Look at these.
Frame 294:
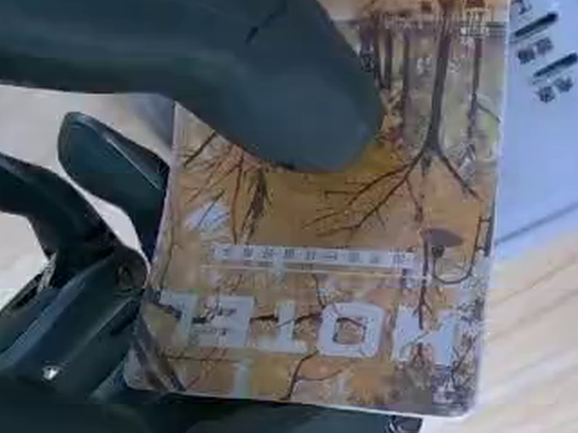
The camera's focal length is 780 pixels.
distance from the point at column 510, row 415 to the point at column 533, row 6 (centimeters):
11.4
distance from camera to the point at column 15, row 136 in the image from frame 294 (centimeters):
17.8
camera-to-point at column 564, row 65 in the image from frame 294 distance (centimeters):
12.8
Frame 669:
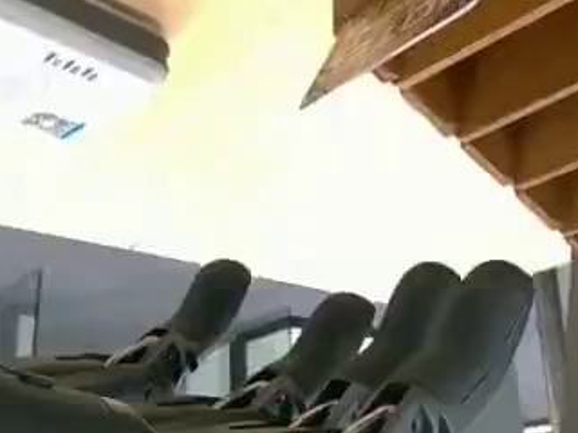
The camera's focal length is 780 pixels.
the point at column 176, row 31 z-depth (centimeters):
34.3
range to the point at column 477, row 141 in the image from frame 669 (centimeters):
22.9
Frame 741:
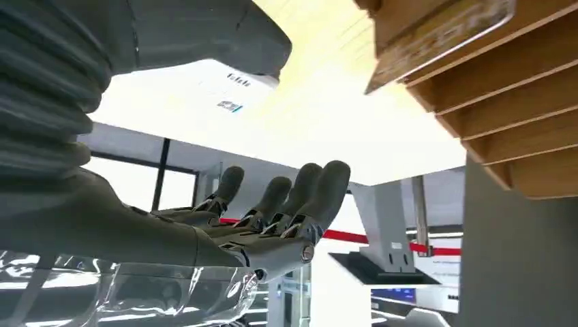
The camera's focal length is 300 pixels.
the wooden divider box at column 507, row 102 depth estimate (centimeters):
15.4
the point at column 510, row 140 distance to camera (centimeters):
16.9
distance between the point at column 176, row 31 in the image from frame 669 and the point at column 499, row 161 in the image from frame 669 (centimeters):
16.9
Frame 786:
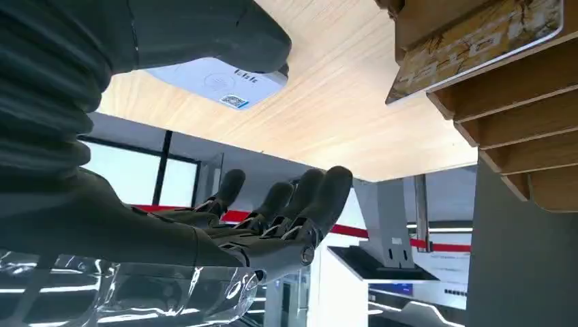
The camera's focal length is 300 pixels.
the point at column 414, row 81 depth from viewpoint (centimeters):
11.1
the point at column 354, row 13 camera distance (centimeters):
21.5
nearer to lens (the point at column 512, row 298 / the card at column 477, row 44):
card at column 477, row 44
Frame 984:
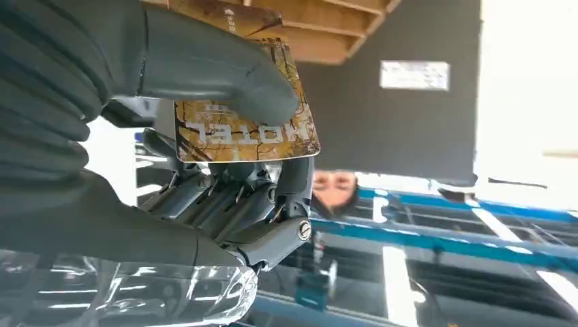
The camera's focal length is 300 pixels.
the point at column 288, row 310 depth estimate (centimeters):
191.7
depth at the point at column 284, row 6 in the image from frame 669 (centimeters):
32.6
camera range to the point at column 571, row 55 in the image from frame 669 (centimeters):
19.8
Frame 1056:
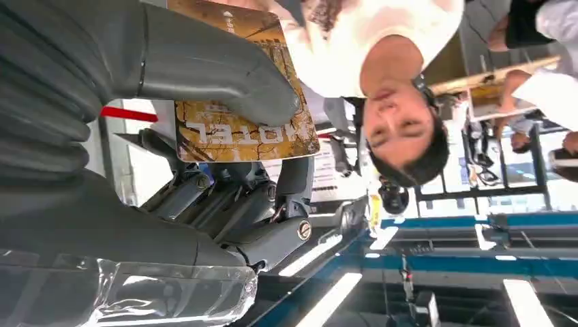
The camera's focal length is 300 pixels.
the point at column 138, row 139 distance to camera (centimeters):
125.1
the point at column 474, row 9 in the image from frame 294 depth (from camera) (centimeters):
11.7
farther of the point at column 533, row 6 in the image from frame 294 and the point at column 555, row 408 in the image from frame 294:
point at column 555, row 408 in the image from frame 294
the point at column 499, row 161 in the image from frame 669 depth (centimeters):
23.2
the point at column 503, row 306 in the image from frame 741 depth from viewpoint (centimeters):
20.0
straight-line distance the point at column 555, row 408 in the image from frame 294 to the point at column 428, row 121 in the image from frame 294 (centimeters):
10.8
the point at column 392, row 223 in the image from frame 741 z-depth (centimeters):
140.7
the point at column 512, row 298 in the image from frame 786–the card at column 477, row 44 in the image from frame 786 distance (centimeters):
19.2
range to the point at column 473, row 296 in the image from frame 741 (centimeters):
21.8
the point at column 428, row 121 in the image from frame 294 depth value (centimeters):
11.8
